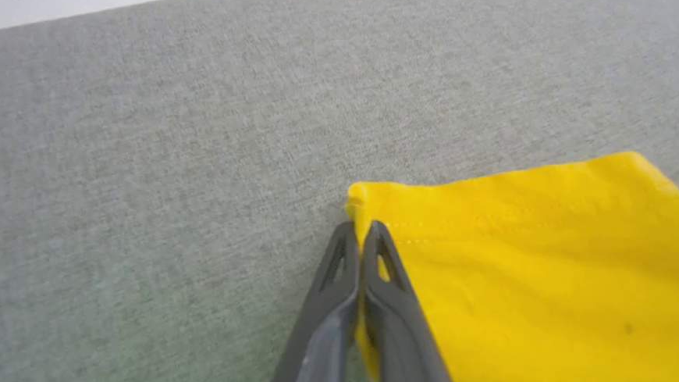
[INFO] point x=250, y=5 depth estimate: 14.2 cm
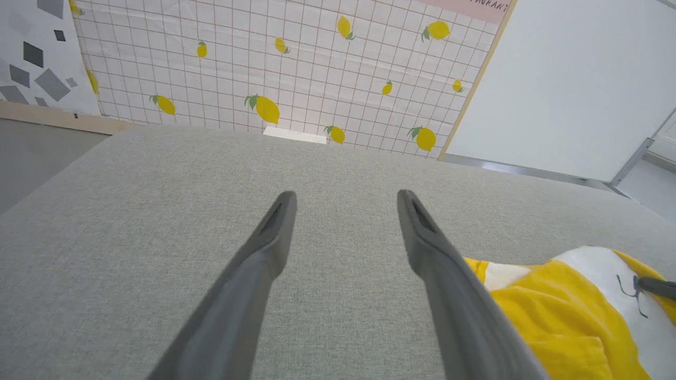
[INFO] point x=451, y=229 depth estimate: 29.7 cm
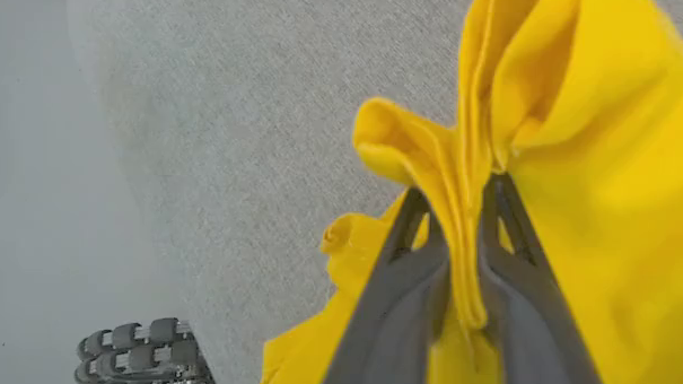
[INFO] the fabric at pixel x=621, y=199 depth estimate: 12.3 cm
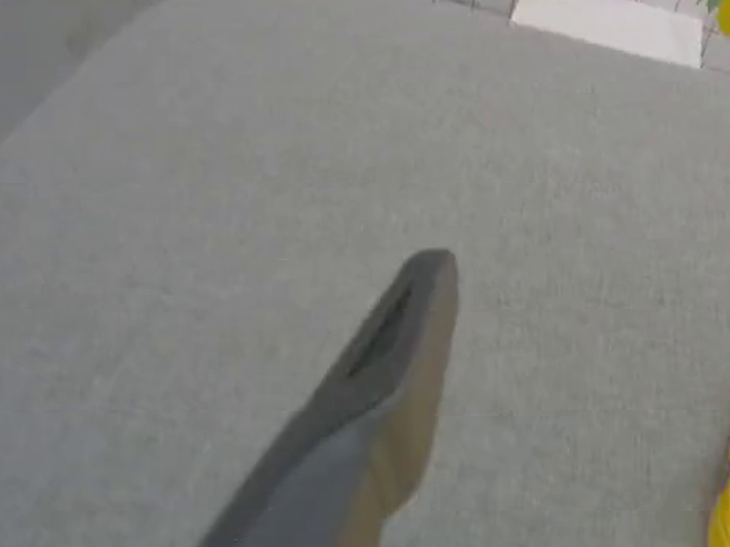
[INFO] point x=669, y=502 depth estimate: 23.2 cm
